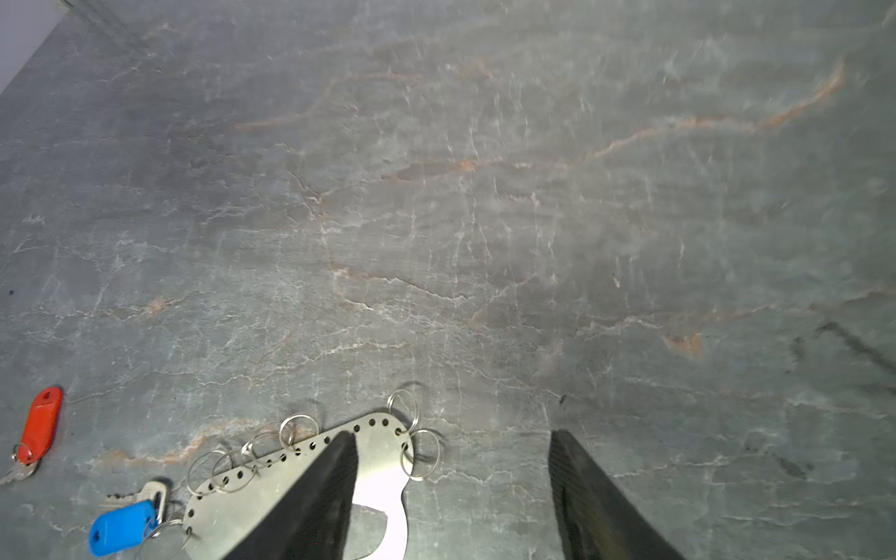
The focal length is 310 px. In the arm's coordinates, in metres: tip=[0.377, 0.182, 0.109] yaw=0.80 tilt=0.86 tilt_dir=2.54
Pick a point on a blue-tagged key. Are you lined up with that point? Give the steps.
Blue-tagged key: at (124, 526)
Spot straight below the gripper: (481, 425)
Error right in the picture: about -0.226 m
Error up in the picture: about -0.055 m
Picture right, in the arm's axes = (cos(yaw), sin(yaw)) = (cos(0.80), sin(0.80)) = (0.697, 0.717)
Picture up, in the arm's axes = (-sin(yaw), cos(yaw)) = (-0.717, 0.697)
Move = error right * picture right + error up * picture up = -0.226 * (0.697, 0.717) + (-0.055) * (-0.717, 0.697) = (-0.118, -0.200) m
Goal = tip + move = (0.377, 0.182) + (-0.118, -0.200) = (0.259, -0.018) m
Length of the move = sqrt((-0.118)^2 + (-0.200)^2) = 0.232 m
Lined up (within 0.02 m)? 0.232 >= 0.02, so no
